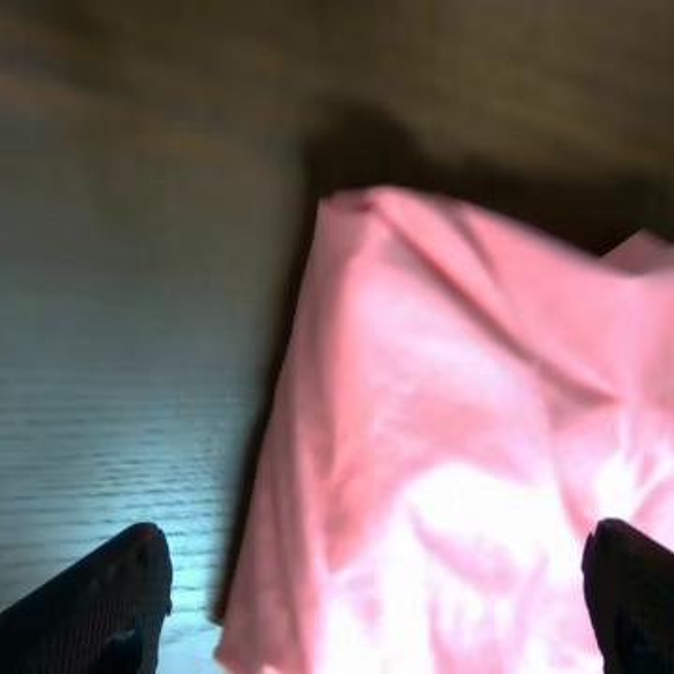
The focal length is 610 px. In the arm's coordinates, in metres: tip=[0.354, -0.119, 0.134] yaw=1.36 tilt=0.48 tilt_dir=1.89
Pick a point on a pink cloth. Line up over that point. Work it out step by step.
Pink cloth: at (513, 405)
Where the gripper would land: (219, 351)
Gap right in the image ≈ 0.086 m
Gap up in the image ≈ -0.012 m
Image right, in the arm's axes = (cos(yaw), sin(yaw)) = (cos(1.36), sin(1.36)) = (0.209, 0.978)
Image up, in the arm's axes = (-sin(yaw), cos(yaw)) = (-0.978, 0.209)
Move = gap right * image right + gap up * image up = 0.086 * (0.209, 0.978) + (-0.012) * (-0.978, 0.209) = (0.030, 0.082) m
New position = tip + move = (0.354, -0.119) + (0.030, 0.082) = (0.384, -0.037) m
Length of the move = sqrt(0.030^2 + 0.082^2) = 0.087 m
Lined up already (within 0.02 m)? 0.087 >= 0.02, so no
